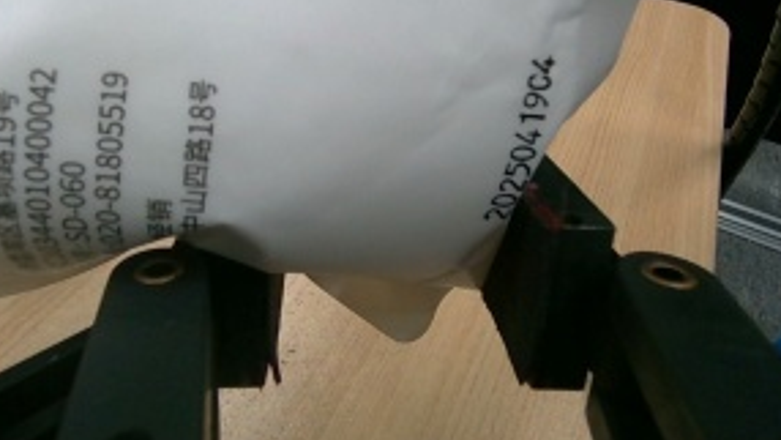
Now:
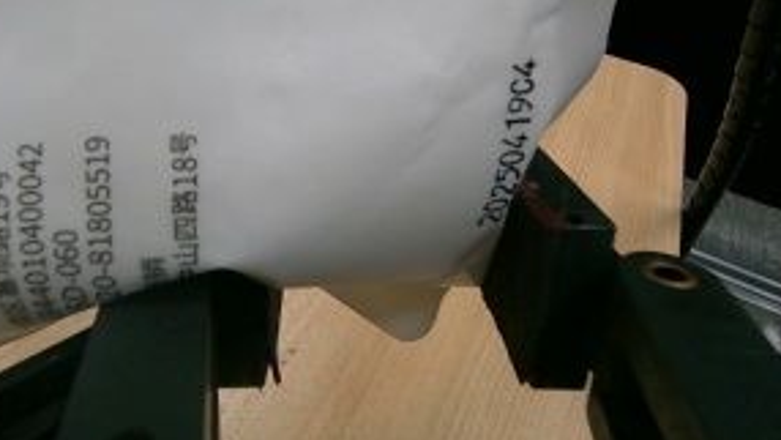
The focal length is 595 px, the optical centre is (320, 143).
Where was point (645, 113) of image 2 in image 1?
[683, 52]
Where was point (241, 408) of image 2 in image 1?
hidden
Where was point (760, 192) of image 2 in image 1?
out of view
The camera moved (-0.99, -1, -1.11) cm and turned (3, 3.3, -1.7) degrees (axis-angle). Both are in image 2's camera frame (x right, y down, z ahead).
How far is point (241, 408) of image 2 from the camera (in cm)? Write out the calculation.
Match in image 1: hidden, so can't triangulate
Depth: about 18.3 cm
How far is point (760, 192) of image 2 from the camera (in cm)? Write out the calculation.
Match in image 1: out of view, so can't triangulate
Depth: about 112.2 cm
